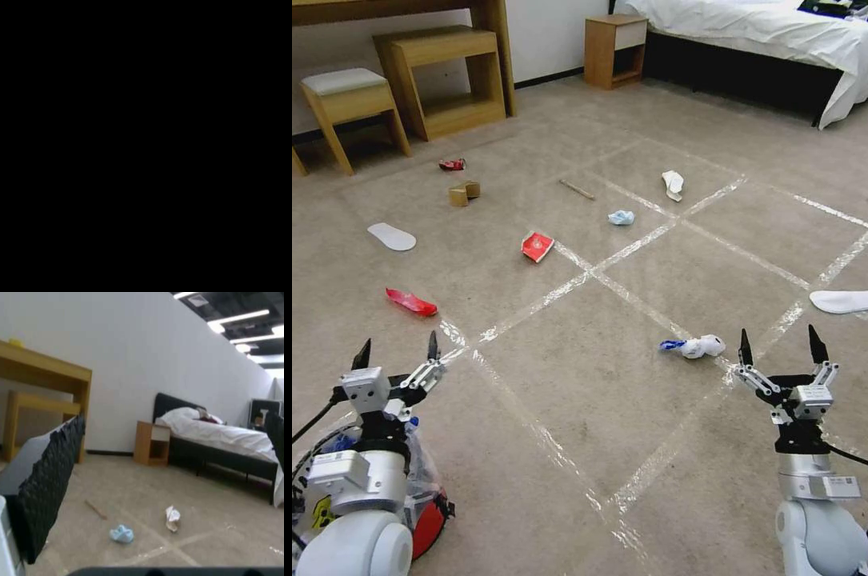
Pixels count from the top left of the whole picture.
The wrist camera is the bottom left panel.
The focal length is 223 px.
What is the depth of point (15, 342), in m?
1.960
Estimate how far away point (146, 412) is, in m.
3.507
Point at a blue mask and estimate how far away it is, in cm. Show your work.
Position in the image: (122, 533)
Opposite edges: (109, 534), (133, 534)
Apparent size = 133 - 109 = 24 px
Physical size: about 11.9 cm
Distance from the camera = focal length * physical size / apparent size = 223 * 11.9 / 24 = 110.6 cm
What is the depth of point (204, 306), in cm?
701.0
